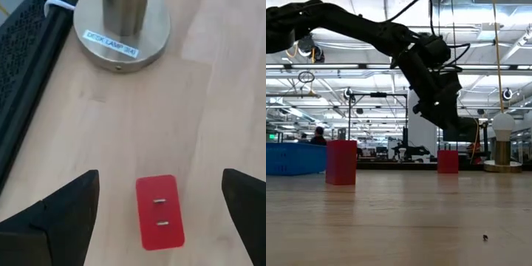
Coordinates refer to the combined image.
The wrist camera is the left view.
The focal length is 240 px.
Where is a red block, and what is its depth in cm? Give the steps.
Pixel: (159, 211)
Edges: (156, 176), (164, 248)
Size in the image = √((164 − 156)² + (248 − 176)²) = 72 px
True size ≈ 4.4 cm
Depth = focal length × true size / size in the image = 240 × 4.4 / 72 = 14.7 cm
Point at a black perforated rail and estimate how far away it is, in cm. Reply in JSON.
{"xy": [4, 67], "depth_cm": 56.0}
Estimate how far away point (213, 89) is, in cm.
23.3
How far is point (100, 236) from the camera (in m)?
0.199
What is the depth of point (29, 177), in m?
0.215
